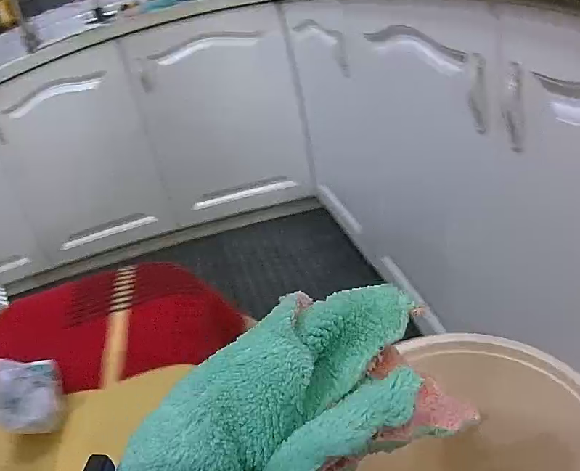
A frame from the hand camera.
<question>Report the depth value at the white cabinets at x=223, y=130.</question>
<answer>1340 millimeters</answer>
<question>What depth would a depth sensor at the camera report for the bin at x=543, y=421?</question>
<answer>320 millimeters</answer>
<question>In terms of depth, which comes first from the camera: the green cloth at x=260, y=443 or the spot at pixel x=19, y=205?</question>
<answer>the green cloth at x=260, y=443</answer>
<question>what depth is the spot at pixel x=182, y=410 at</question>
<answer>93 millimeters</answer>
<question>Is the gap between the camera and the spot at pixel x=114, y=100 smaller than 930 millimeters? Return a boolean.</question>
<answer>false</answer>
